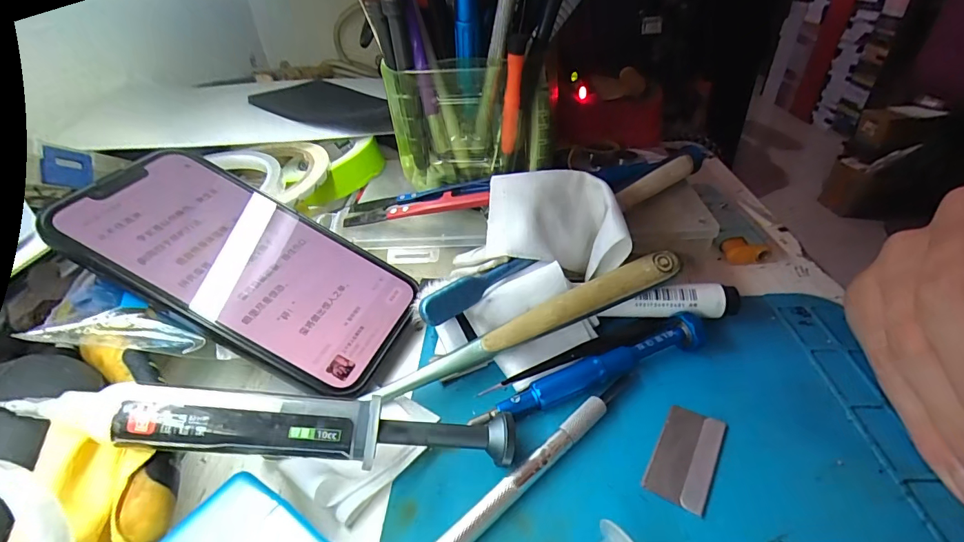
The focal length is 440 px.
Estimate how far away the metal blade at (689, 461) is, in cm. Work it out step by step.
Edges: (700, 414), (671, 502)
Physical size parallel to the image plane ≈ 3.2 cm
Size in the image = √((700 - 671)² + (502 - 414)²) = 93 px
Distance = focal length × physical size / size in the image = 440 × 3.2 / 93 = 15.1 cm
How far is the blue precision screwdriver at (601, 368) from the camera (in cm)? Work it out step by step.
Edges: (469, 423), (701, 318)
Physical size parallel to the image plane ≈ 10.1 cm
Size in the image = √((701 - 469)² + (423 - 318)²) = 255 px
Distance = focal length × physical size / size in the image = 440 × 10.1 / 255 = 17.4 cm
